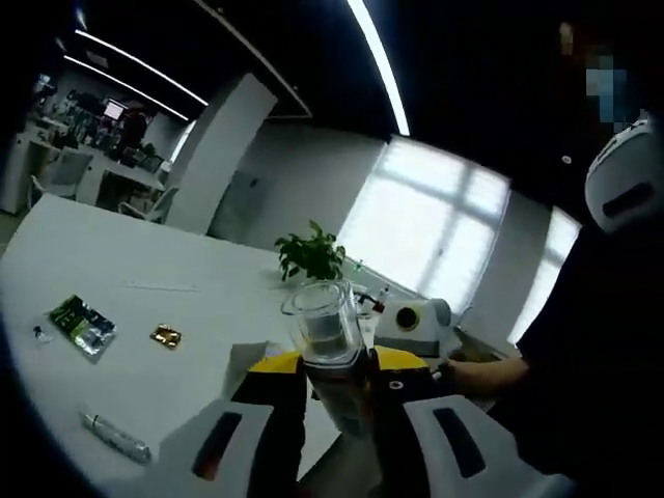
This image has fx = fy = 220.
Q1. I'd like the distance from the camera to the white table at <156, 301>.
A1. 1.4 ft.

Q2. What depth does the camera see the point at <452, 308> at?
A2. 7.0 ft.

Q3. What distance separates the point at <250, 185> from the camera?
A3. 11.3 ft.

Q4. What's the depth of the point at <228, 112> in this frame?
A4. 7.5 ft.

Q5. I'd like the distance from the camera to the point at <443, 240>.
A5. 7.5 ft.

Q6. Compute the norm of the vector from the point at <250, 185> to the white table at <156, 301>.
A6. 11.3 ft.

Q7. At what distance from the camera does the point at <362, 223> appear?
A7. 8.9 ft.

